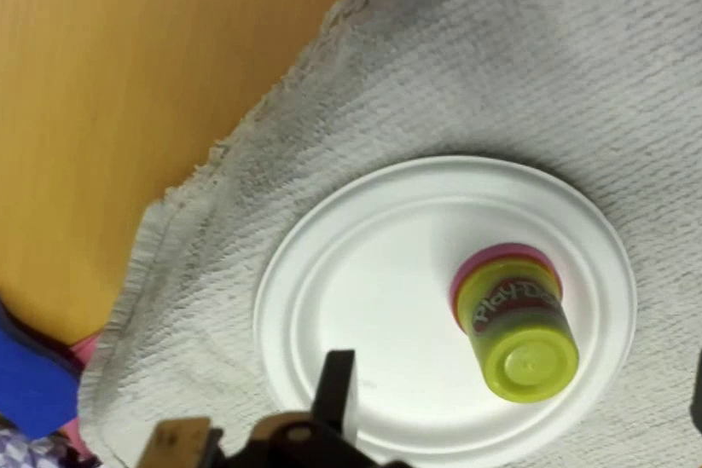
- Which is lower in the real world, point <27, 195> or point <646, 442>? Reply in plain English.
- Point <27, 195> is lower.
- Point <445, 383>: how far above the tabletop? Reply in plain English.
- It's 5.7 inches up.
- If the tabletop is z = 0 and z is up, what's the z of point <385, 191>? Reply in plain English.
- Its height is 6.3 inches.
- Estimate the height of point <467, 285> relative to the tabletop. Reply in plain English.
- It's 6.1 inches up.
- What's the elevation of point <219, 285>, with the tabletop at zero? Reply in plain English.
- It's 6.0 inches up.
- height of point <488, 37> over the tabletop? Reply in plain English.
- It's 5.9 inches up.
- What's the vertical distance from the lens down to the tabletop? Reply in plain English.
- It's 15.7 inches up.
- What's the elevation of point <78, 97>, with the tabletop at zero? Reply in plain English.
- Its height is 0.0 inches.
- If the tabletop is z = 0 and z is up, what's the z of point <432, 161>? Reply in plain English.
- Its height is 6.2 inches.
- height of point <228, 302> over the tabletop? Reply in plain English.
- It's 6.1 inches up.
